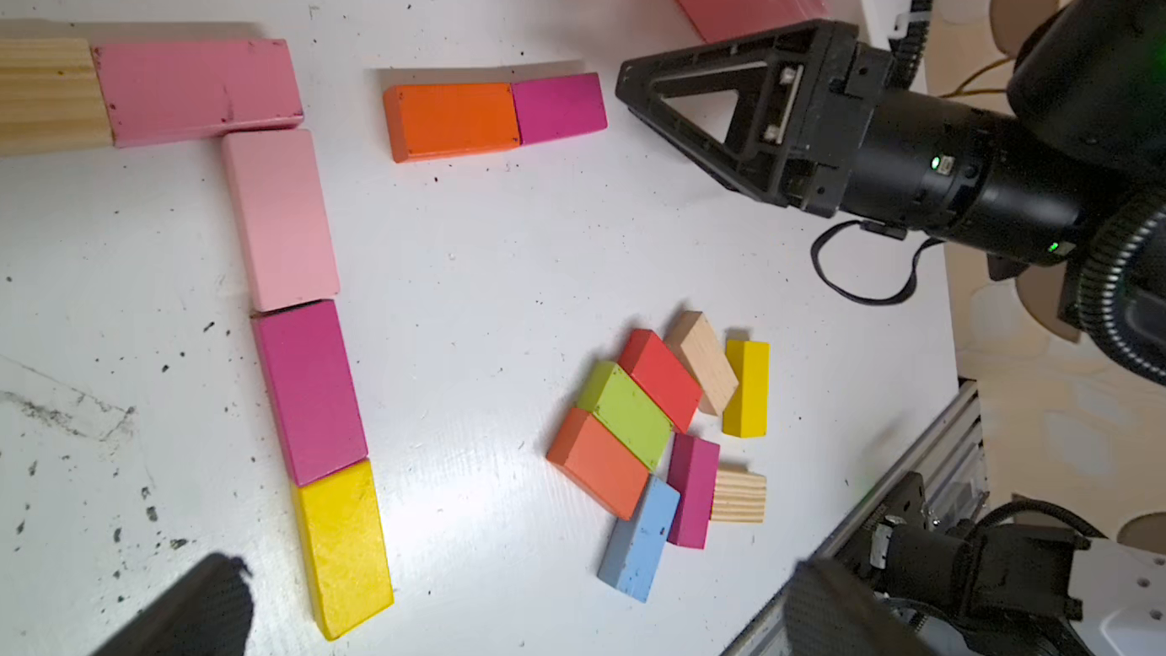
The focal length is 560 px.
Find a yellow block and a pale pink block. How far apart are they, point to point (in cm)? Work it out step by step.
Yellow block: at (335, 503), depth ≈ 21.7 cm
Pale pink block: at (268, 158), depth ≈ 20.6 cm
Difference in the image plane ≈ 12.4 cm
Depth difference = 21.7 - 20.6 = 1.1 cm
Straight-line distance = sqrt(difference in the image plane^2 + depth difference^2) = sqrt(12.4^2 + 1.1^2) = 12.4 cm
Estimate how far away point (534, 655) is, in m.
0.284
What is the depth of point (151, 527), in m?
0.193
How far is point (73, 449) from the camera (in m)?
0.181
